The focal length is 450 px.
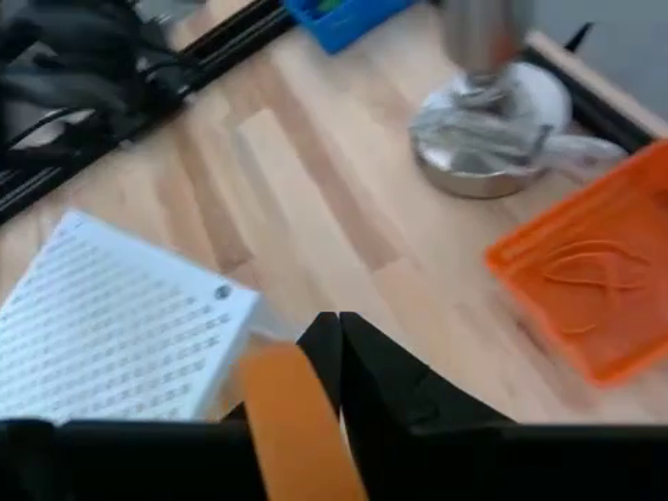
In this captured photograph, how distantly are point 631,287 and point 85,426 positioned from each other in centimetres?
39.1

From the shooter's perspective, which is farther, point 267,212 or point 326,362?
point 267,212

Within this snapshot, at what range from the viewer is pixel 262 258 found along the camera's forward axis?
1.510 ft

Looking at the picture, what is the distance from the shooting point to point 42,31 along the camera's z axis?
1.505 ft

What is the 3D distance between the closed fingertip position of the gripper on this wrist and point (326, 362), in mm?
33

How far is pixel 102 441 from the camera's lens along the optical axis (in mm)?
33

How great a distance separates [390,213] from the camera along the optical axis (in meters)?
0.44

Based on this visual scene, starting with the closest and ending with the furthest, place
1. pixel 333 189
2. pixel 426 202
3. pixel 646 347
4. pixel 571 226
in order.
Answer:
pixel 646 347
pixel 571 226
pixel 426 202
pixel 333 189

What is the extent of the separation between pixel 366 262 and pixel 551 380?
0.570ft

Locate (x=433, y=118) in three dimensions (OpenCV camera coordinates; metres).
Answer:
(0.086, -0.115, 0.402)

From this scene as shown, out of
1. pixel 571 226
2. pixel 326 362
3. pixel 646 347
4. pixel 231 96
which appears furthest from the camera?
pixel 231 96

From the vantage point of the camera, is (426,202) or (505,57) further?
(426,202)

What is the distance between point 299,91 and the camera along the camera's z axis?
1.801 ft

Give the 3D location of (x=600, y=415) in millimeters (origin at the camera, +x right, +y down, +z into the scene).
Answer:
(180, 112, 321)

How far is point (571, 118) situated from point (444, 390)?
1.398 ft

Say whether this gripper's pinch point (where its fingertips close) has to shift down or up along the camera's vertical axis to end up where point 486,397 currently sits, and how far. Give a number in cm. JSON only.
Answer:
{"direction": "down", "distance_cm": 9.1}

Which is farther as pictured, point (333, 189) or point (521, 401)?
point (333, 189)

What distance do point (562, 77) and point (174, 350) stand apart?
404 millimetres

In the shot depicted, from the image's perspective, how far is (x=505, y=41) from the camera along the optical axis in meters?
0.32

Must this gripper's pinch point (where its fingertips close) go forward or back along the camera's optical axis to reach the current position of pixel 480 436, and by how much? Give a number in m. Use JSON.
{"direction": "back", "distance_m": 0.069}

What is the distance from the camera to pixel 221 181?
525mm

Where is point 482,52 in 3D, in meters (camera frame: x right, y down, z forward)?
(0.102, -0.137, 0.321)

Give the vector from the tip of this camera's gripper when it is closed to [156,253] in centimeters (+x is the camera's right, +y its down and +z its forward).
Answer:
(-13.1, -1.6, 21.2)

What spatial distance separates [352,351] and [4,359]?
1.172 feet

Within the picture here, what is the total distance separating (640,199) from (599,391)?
0.496 ft

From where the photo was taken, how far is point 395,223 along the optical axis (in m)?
0.43

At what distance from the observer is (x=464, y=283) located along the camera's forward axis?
388 millimetres
